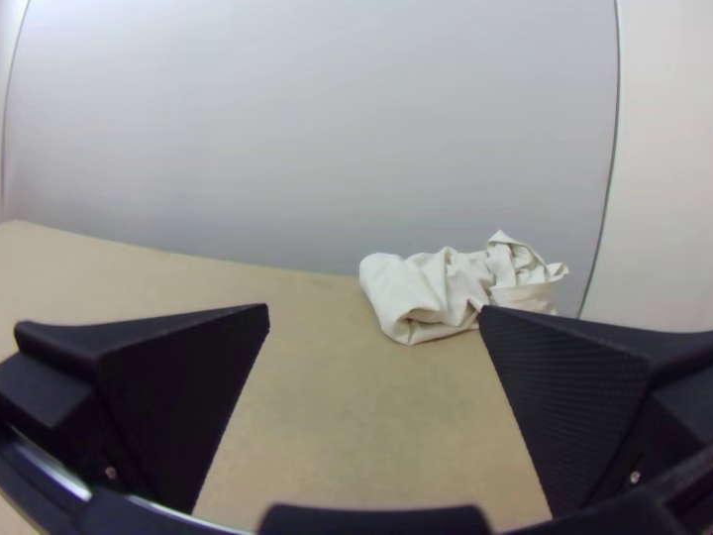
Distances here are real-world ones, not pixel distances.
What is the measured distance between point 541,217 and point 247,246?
628 millimetres

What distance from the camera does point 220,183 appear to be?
0.650 meters

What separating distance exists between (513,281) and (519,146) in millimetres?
343

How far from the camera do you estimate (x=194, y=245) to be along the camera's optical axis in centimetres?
69.5

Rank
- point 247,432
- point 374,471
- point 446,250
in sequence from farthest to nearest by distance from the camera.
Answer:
point 446,250
point 247,432
point 374,471

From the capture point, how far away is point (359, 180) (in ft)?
2.094

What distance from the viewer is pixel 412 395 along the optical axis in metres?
0.298

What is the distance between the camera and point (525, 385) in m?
0.077

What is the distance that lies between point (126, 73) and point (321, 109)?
51.0 cm

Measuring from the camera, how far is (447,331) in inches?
15.66

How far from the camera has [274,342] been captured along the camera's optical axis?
359 mm

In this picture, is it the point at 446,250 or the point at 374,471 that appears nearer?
the point at 374,471

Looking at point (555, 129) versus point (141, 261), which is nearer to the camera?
point (141, 261)

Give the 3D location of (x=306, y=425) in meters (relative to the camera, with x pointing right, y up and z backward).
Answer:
(-0.041, -0.128, -0.251)

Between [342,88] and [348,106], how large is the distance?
0.124 feet

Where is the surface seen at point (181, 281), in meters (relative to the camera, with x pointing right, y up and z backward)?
(-0.261, -0.027, -0.462)

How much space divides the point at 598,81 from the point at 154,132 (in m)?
1.012

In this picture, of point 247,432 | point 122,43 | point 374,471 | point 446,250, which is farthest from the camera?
point 122,43

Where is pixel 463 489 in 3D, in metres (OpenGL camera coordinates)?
(0.071, -0.159, -0.193)

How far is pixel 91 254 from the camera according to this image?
490mm

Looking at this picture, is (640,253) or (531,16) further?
(640,253)

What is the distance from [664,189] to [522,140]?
1.163ft

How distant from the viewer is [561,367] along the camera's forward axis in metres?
0.063
